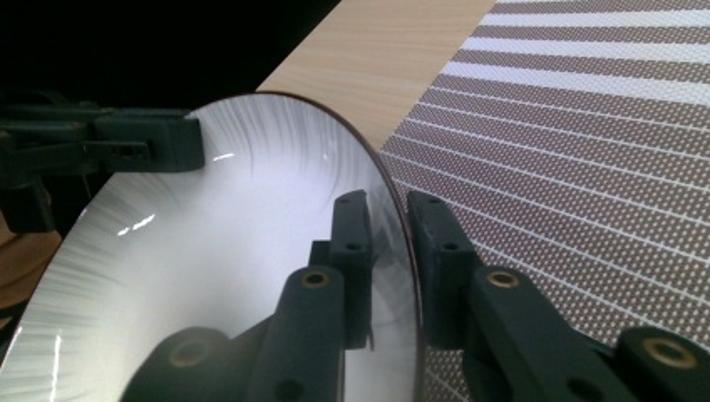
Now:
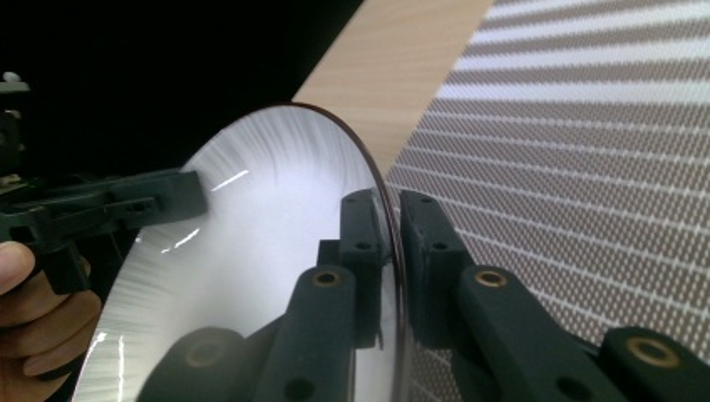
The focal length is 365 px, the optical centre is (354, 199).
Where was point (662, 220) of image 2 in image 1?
[658, 242]
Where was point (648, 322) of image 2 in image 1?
hidden
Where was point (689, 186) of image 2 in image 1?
[687, 212]
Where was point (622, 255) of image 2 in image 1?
[614, 273]
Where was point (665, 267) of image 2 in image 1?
[658, 289]
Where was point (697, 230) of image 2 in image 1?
[693, 256]
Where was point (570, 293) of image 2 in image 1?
[558, 307]
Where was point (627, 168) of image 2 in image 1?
[626, 186]
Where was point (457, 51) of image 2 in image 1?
[460, 45]
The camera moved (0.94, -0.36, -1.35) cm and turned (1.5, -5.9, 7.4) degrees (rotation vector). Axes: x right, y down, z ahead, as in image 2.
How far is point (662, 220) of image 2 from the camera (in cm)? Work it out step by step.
Match in image 1: (658, 242)
Lens distortion: small
Corrected for the turn = (658, 242) rotated by (-1.5, 5.9, -7.4) degrees = (733, 210)
Parallax in x = 733 - 662 = 71 px
Pixels from centre = 733 - 354 = 379 px
Depth = (focal length * move right - pixels from centre * move ahead) / parallax = (365 * 0.94 - 379 * (-1.35)) / 71 = (343.1 - (-511.65)) / 71 = 854.75 / 71 = 12.0 cm
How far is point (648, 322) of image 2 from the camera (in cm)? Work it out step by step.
Match in image 1: hidden, so can't triangulate
Estimated depth ≈ 10.8 cm
